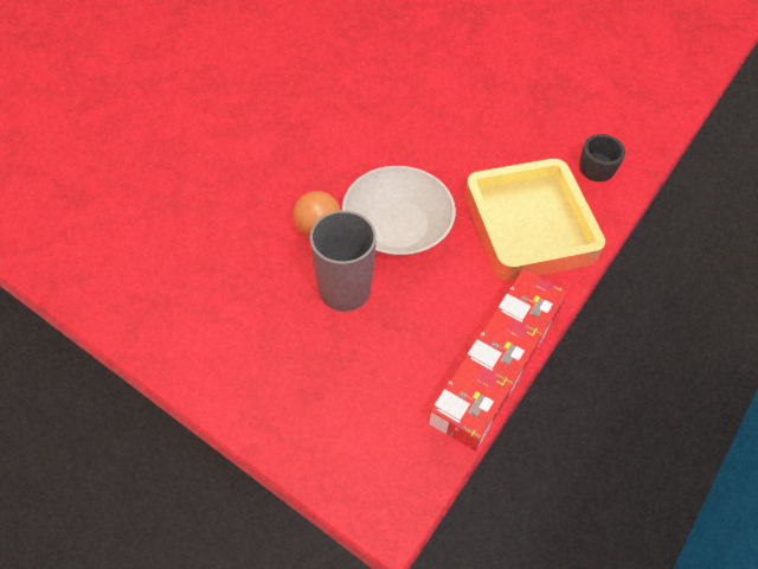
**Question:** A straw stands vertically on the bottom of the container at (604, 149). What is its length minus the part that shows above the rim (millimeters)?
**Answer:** 22

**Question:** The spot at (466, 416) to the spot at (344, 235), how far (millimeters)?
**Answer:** 180

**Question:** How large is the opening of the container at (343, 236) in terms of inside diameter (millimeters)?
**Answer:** 48

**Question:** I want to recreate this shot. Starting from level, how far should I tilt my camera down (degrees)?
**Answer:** 57

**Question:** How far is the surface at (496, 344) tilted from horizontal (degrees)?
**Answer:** 0

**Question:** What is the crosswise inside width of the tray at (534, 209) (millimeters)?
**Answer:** 82

